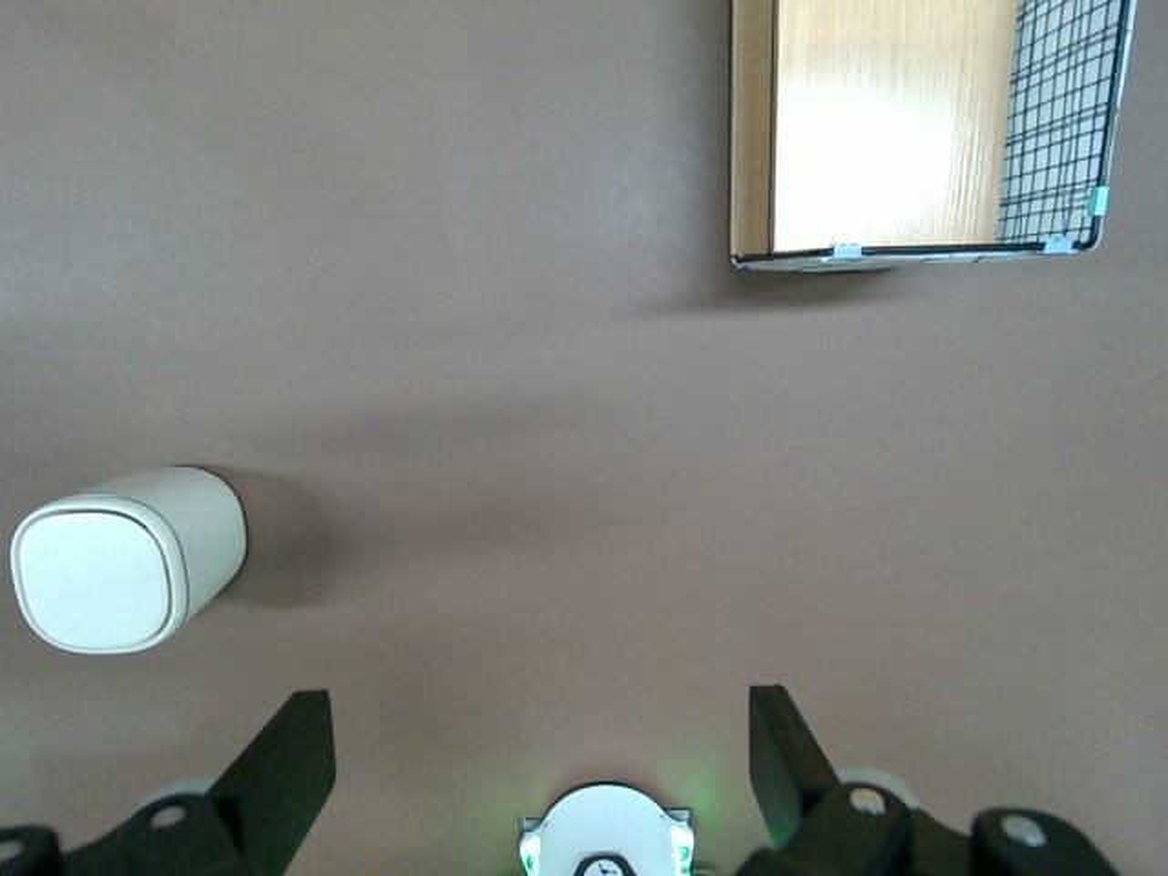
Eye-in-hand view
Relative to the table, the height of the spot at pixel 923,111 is 15.5 centimeters.
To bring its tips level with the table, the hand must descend 51.8 centimeters.
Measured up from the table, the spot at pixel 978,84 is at 15.4 centimeters.
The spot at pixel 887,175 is 15.6 centimeters above the table.
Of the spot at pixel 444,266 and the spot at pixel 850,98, the spot at pixel 444,266 is lower.
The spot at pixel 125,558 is 13.8 centimeters above the table.
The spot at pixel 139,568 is 13.8 centimeters above the table.
